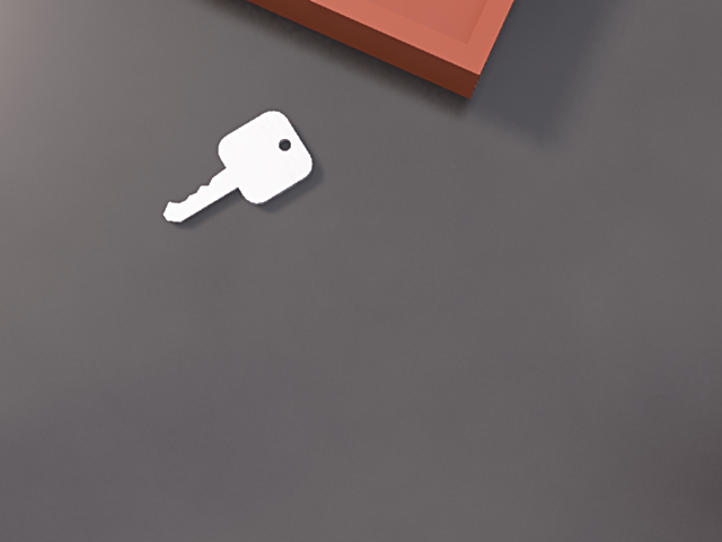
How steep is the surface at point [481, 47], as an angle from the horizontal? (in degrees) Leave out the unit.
0
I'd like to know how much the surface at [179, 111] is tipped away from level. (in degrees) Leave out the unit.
0
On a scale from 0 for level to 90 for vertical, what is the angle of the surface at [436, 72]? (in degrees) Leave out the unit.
90
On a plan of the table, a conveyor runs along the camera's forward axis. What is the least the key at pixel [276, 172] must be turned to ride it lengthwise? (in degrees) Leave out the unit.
57
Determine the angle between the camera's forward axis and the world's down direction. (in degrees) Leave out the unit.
7
